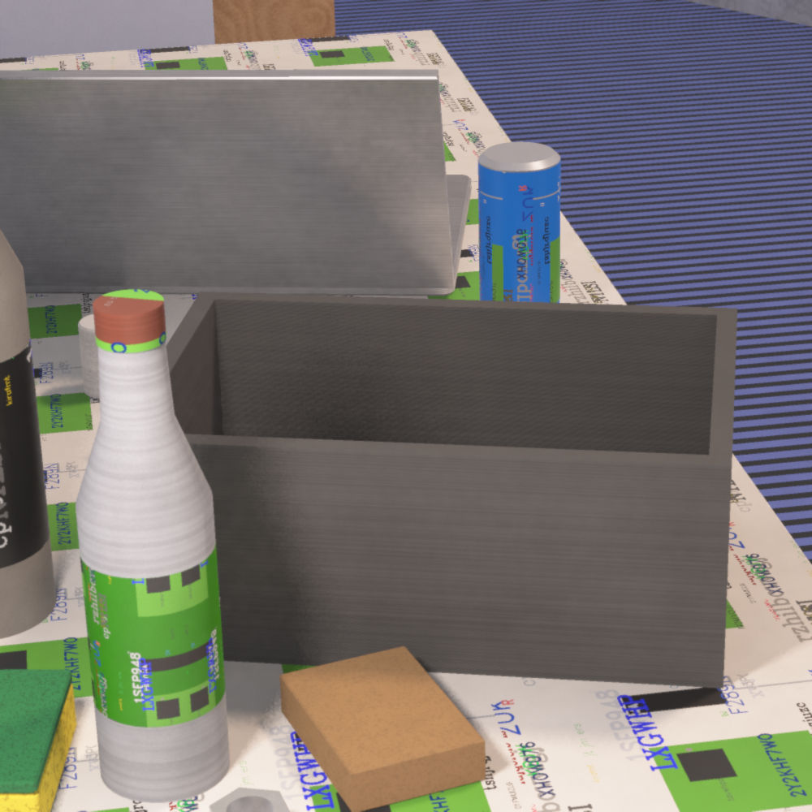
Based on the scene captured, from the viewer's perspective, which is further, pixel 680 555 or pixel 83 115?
pixel 83 115

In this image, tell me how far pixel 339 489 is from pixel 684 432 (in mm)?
252

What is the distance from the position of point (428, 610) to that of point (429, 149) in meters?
0.443

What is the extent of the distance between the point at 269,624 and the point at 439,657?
8.6 cm

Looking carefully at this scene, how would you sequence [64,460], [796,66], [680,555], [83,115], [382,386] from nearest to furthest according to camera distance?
[680,555]
[382,386]
[64,460]
[83,115]
[796,66]

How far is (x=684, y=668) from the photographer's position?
1094mm

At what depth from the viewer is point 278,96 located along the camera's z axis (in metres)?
1.421

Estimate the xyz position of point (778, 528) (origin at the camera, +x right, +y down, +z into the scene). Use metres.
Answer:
(0.207, 0.068, 1.249)

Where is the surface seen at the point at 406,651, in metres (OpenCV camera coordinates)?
(0.000, 0.119, 1.092)

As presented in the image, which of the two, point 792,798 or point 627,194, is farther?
point 627,194

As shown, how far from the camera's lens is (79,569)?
122.4 cm

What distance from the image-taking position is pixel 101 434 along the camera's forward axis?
966 mm

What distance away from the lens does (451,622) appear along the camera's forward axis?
43.41 inches

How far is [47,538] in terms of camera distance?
1.169m

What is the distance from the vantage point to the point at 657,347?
1232mm

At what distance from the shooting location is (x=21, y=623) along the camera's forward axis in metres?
1.160

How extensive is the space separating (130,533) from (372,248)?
0.615m
